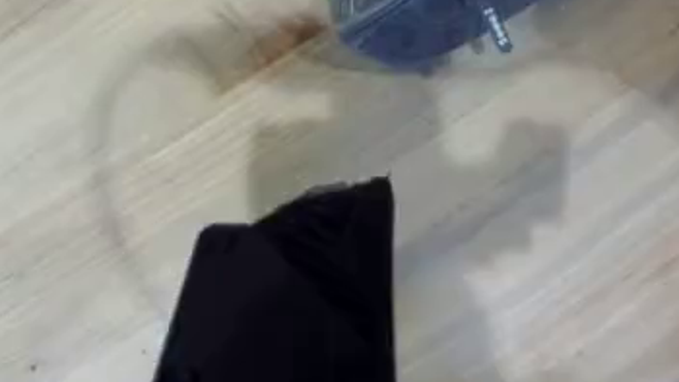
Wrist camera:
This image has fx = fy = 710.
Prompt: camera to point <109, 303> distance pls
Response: 43.4 cm

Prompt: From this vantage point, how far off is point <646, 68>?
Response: 43.9 cm

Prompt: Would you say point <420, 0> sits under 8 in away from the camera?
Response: No

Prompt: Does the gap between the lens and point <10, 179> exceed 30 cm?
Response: Yes

